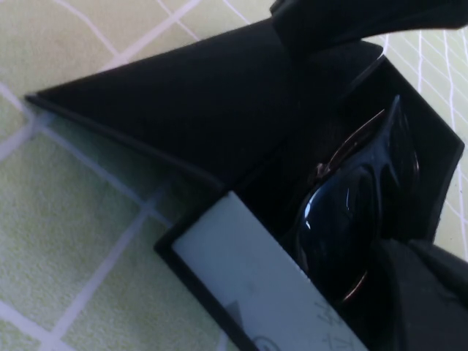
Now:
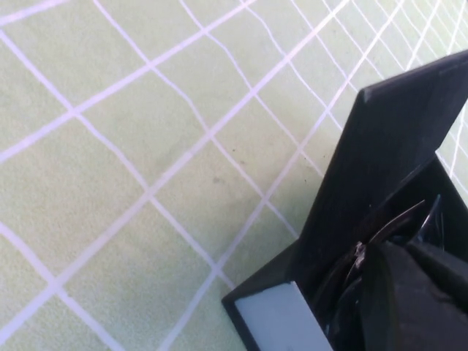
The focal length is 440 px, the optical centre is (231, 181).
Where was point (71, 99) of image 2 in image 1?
out of view
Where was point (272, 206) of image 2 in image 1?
hidden
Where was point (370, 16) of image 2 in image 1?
out of view
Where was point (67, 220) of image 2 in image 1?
out of view
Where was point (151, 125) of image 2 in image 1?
[36, 47]
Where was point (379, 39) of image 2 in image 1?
out of view
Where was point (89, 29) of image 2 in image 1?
out of view
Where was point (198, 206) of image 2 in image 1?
hidden
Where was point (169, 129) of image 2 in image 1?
[63, 52]
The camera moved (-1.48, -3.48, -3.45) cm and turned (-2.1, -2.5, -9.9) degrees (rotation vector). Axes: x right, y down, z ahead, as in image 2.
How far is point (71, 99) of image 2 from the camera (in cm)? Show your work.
In image 1: out of view, so can't triangulate
Estimated depth ≈ 16.0 cm
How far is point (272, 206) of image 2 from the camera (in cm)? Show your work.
In image 1: hidden, so can't triangulate
Estimated depth ≈ 20.4 cm
